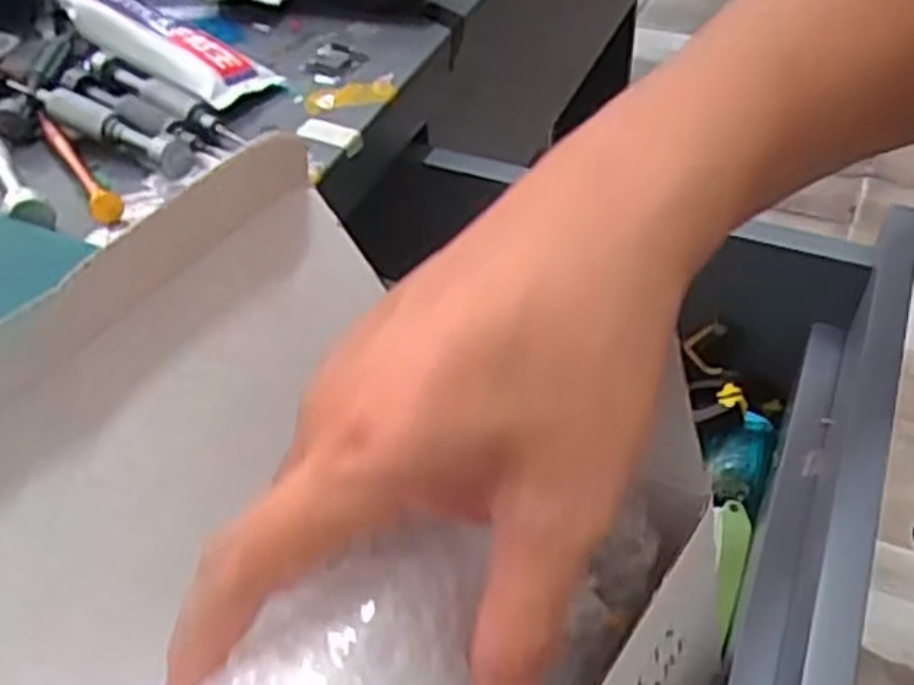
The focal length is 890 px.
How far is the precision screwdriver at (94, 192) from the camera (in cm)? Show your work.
Edges: (41, 111), (117, 225)
Actual size across the line of sight: about 6.1 cm
Size in the image = sqrt((117 - 41)^2 + (225 - 111)^2) = 137 px
Depth = focal length * actual size / size in the image = 890 * 6.1 / 137 = 39.6 cm
